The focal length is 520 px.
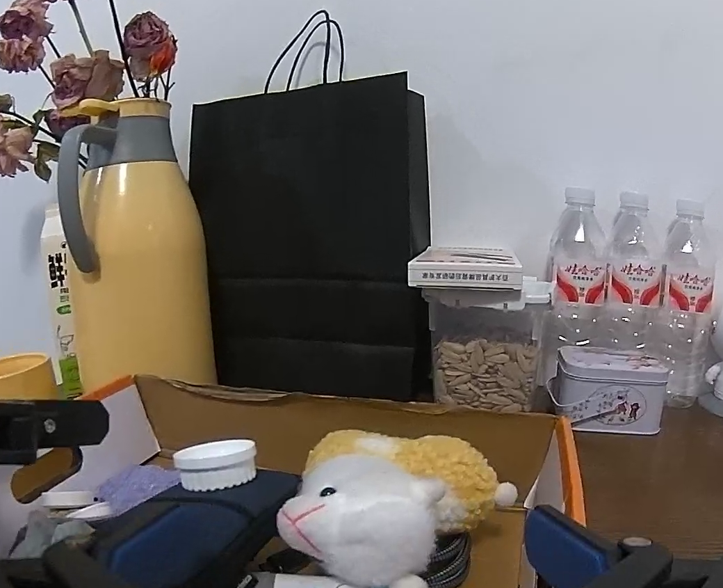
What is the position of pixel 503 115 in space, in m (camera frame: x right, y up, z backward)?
(0.158, 0.207, -0.549)

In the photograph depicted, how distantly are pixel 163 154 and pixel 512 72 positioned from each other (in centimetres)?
38.2

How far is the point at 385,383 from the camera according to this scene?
0.502 meters

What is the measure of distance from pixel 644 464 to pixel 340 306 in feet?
1.041

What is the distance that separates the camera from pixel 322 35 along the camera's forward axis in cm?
58.8

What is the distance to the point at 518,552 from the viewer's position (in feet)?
0.857

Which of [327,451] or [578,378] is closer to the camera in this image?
[327,451]

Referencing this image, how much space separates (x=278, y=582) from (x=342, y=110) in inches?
16.64

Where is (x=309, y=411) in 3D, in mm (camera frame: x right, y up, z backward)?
(-36, -79, -344)

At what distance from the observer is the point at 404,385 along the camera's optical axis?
0.497 meters

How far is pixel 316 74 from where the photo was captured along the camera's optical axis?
0.599 meters

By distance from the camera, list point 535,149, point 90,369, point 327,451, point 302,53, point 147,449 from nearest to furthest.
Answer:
point 327,451, point 147,449, point 90,369, point 535,149, point 302,53

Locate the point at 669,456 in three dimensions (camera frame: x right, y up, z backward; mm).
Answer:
(270, -130, -376)

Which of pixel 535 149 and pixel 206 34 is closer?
pixel 535 149

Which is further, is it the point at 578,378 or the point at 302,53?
the point at 302,53

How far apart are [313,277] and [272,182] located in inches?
4.31

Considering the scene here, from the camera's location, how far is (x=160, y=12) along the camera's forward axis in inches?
25.18

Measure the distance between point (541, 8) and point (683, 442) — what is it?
49.1 cm

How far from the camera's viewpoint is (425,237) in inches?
21.35

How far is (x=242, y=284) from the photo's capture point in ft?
1.786

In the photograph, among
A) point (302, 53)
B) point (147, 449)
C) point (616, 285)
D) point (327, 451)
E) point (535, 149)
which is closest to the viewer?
point (327, 451)

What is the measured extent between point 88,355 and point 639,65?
2.147 ft

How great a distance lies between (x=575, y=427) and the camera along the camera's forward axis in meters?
0.436
